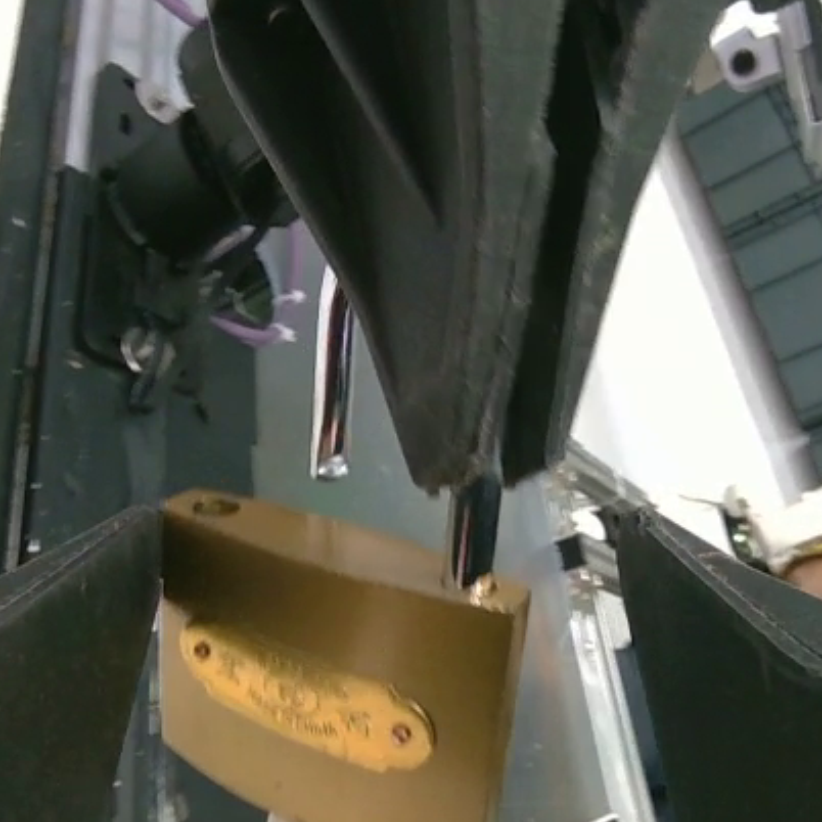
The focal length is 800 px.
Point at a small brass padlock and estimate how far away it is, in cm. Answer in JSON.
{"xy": [342, 688], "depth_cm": 12.1}
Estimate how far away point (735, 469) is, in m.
2.23
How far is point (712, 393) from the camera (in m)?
2.33
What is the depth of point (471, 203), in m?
0.09
